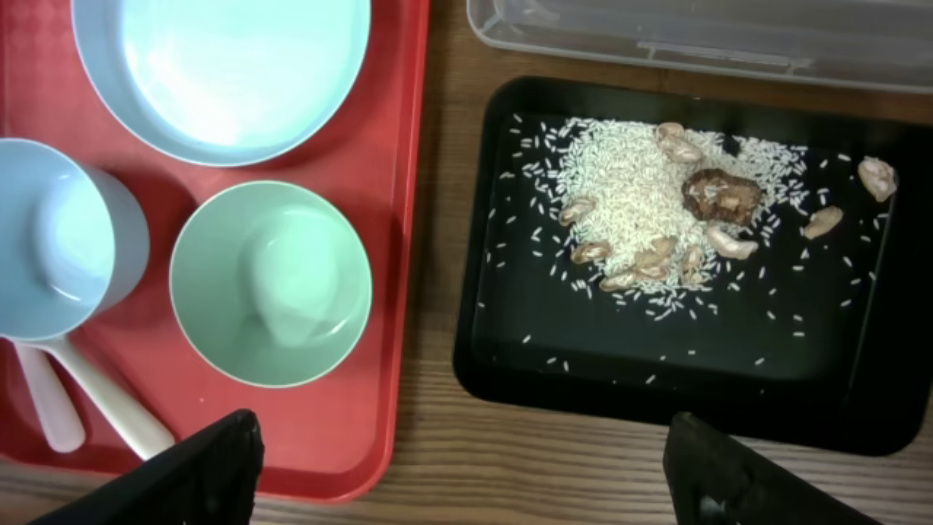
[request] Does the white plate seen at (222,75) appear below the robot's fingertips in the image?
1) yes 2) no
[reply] 2) no
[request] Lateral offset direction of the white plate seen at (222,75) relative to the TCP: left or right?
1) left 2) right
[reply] 1) left
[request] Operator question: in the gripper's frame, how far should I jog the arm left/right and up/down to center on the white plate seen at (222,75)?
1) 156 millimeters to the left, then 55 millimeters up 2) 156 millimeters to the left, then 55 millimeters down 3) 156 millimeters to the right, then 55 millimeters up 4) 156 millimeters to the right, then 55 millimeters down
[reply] 1) 156 millimeters to the left, then 55 millimeters up
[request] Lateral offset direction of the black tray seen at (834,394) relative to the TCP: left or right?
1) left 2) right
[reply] 2) right
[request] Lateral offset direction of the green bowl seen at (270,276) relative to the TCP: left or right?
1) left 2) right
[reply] 1) left
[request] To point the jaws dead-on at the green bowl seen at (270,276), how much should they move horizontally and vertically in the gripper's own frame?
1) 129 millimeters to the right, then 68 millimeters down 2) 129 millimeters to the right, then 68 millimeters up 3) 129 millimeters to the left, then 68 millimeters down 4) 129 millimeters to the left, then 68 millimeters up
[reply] 3) 129 millimeters to the left, then 68 millimeters down
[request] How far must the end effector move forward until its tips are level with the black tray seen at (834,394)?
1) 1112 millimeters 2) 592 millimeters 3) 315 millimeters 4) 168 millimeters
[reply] 4) 168 millimeters
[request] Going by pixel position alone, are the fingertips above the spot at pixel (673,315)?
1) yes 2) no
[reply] 2) no
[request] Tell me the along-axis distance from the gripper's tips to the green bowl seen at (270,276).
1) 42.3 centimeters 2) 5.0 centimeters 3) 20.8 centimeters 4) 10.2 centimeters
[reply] 3) 20.8 centimeters
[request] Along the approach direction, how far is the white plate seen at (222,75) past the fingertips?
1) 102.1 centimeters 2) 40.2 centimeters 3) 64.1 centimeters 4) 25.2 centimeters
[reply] 4) 25.2 centimeters
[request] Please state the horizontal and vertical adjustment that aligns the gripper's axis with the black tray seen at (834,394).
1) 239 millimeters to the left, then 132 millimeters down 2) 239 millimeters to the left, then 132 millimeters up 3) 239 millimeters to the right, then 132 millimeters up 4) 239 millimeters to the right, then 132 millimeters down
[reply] 4) 239 millimeters to the right, then 132 millimeters down
